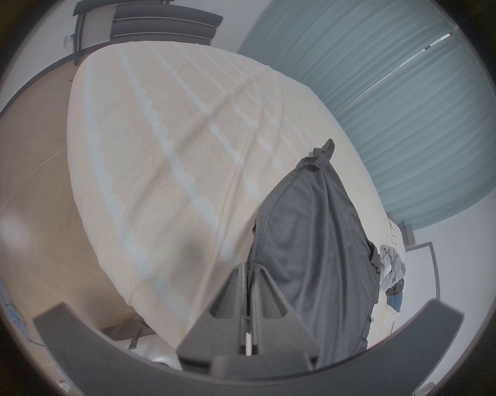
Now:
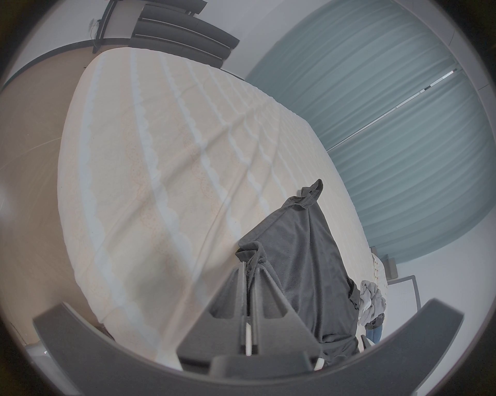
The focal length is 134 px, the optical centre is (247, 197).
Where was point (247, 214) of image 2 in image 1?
[263, 174]
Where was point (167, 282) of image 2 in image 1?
[193, 246]
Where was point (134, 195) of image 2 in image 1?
[149, 165]
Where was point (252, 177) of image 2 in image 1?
[262, 139]
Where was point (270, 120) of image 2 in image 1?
[271, 87]
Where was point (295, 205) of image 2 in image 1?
[309, 164]
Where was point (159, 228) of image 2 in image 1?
[178, 192]
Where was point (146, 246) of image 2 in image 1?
[168, 212]
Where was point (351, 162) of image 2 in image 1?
[360, 126]
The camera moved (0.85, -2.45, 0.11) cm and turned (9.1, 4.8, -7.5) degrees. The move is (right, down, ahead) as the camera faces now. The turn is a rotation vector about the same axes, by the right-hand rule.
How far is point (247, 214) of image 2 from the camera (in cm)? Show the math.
Same point in image 1: (263, 174)
Lens distortion: small
Corrected for the turn = (263, 174) rotated by (-9.1, -4.8, 7.5) degrees = (253, 197)
Shift in y = 197 - 214 = -17 px
Pixels from centre = 197 - 197 = 0 px
Depth = (focal length * move down - pixels from centre * move ahead) / shift = (134 * (-2.45) - 0 * 0.11) / (-17) = (-328.3 - 0) / (-17) = -328.3 / (-17) = 19.3 cm
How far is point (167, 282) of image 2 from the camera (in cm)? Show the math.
Same point in image 1: (193, 246)
Lens distortion: too large to triangulate
Estimated depth ≈ 9.8 cm
